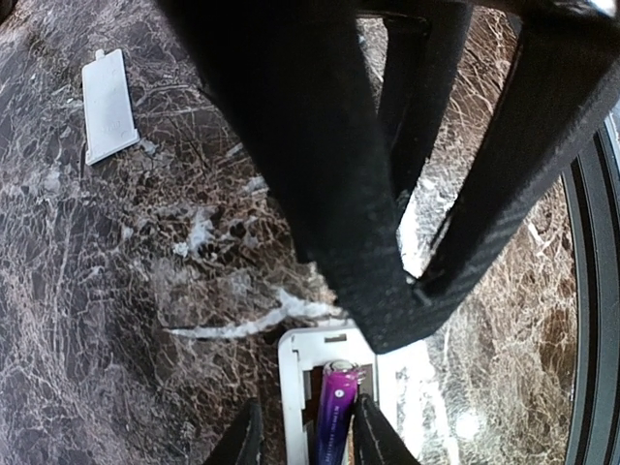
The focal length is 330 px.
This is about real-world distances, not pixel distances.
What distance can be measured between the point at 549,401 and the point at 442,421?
0.06m

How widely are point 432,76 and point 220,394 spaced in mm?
119

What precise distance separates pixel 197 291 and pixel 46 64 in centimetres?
16.3

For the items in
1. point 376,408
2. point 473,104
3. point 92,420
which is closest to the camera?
point 376,408

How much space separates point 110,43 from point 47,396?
0.18 metres

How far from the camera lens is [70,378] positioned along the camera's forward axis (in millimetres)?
107

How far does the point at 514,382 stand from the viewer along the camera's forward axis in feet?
0.37

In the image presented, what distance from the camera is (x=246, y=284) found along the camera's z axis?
0.12 m

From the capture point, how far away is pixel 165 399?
0.11 m

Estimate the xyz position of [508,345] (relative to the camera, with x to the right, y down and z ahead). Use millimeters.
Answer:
(86, 46, 115)

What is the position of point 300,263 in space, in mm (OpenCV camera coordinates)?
(0, 10, 116)

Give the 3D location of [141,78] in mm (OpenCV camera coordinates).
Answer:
(-75, -73, 132)

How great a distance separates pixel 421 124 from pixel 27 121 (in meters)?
0.19

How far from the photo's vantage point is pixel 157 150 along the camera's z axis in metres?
0.13

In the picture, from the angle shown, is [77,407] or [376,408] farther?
[77,407]

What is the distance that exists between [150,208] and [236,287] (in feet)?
0.15

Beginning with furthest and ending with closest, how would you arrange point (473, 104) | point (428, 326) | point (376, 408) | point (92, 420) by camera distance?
1. point (473, 104)
2. point (92, 420)
3. point (376, 408)
4. point (428, 326)

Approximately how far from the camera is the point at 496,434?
0.11m

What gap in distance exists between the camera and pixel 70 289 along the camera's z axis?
114 millimetres

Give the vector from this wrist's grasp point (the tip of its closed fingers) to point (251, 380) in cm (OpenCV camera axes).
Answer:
(-2.1, -0.2, 1.8)

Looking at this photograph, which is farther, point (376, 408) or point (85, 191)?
point (85, 191)

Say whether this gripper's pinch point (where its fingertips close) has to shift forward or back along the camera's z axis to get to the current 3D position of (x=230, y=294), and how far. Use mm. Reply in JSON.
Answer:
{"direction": "forward", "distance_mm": 24}

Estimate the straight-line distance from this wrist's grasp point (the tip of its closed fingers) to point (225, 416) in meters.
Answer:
0.04

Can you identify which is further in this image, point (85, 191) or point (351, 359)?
point (85, 191)

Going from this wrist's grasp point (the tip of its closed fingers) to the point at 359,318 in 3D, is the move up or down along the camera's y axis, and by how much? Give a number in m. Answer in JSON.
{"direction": "up", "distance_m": 0.041}

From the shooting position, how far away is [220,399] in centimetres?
10.9

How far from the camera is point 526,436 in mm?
107
